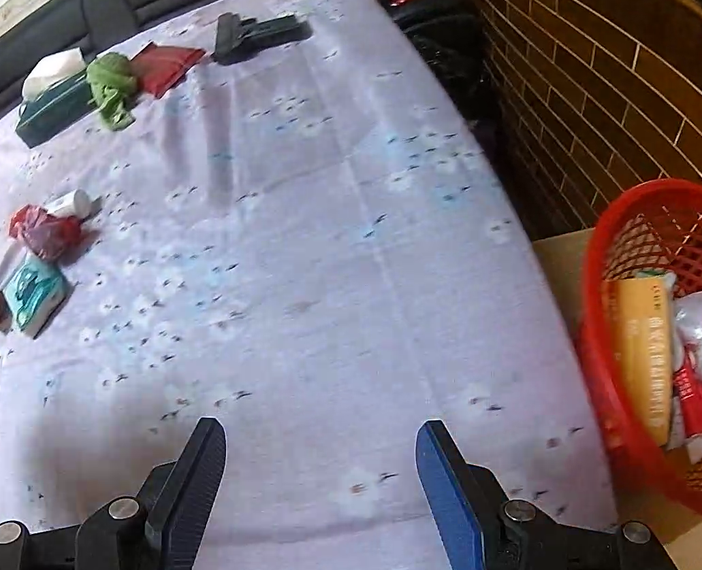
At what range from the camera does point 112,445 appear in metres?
0.222

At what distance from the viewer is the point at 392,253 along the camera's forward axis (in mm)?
255

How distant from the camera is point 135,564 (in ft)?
0.187

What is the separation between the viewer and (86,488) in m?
0.208

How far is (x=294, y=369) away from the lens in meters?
0.229

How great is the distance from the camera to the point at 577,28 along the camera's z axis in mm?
527

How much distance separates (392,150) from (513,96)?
758mm

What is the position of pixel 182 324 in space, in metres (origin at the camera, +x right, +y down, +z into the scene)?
(-0.111, 0.025, 0.259)

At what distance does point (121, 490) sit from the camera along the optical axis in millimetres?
206

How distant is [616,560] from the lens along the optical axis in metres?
0.057

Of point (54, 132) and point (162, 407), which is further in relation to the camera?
point (54, 132)

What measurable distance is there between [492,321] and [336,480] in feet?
0.390

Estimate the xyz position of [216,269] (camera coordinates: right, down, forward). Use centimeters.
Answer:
(-9.2, -1.2, 27.7)

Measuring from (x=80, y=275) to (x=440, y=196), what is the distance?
29.6 centimetres

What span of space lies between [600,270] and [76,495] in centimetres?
34.0

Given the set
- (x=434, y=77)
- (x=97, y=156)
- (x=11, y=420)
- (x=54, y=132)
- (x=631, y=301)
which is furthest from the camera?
(x=54, y=132)

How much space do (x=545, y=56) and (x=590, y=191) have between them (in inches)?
10.86

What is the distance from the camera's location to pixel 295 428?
0.212 metres

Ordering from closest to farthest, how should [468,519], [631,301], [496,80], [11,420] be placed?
1. [468,519]
2. [631,301]
3. [11,420]
4. [496,80]

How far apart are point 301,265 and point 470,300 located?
0.106 m

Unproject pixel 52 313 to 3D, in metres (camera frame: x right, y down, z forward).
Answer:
(-0.252, 0.020, 0.289)

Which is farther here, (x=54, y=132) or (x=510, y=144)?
(x=510, y=144)

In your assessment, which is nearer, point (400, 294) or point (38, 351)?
point (400, 294)
